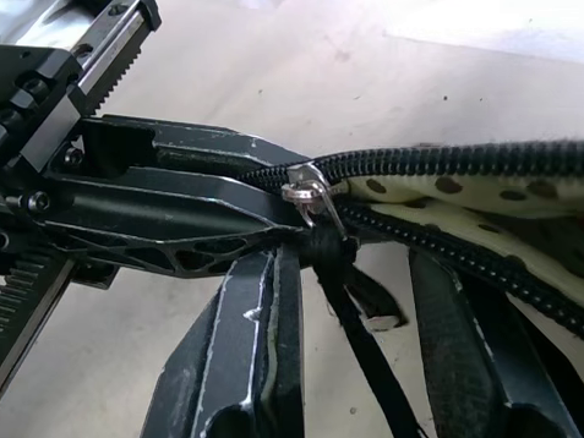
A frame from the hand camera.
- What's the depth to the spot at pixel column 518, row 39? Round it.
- 0.20 m
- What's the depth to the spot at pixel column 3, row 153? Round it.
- 0.10 m
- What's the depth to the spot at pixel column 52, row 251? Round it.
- 0.12 m
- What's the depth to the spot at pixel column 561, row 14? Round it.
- 0.19 m
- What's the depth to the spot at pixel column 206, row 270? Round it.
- 0.11 m
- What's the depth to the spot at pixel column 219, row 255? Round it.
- 0.10 m
